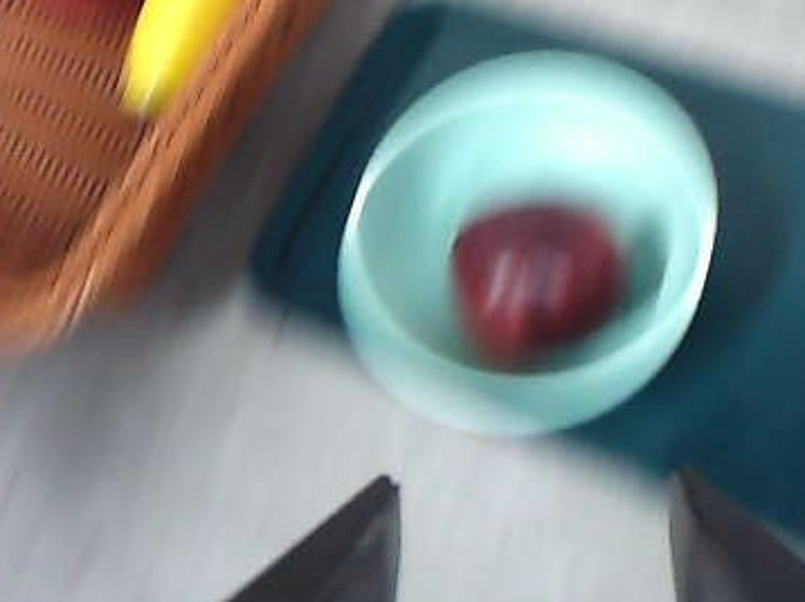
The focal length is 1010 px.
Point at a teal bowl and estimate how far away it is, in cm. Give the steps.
Location: (581, 131)
Endpoints: (356, 200), (703, 286)
Apparent size = √((703 − 356)² + (286 − 200)²) = 357 px
Real size ≈ 11.8 cm
Depth = focal length × real size ÷ apparent size = 1010 × 11.8 ÷ 357 = 33.4 cm
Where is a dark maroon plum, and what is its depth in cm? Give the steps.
Location: (536, 266)
Endpoints: (461, 309), (612, 240)
Apparent size = √((612 − 461)² + (309 − 240)²) = 166 px
Real size ≈ 5.4 cm
Depth = focal length × real size ÷ apparent size = 1010 × 5.4 ÷ 166 = 32.9 cm
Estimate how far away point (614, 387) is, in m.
0.309
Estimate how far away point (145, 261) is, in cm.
39.5
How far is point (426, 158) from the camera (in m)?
0.354
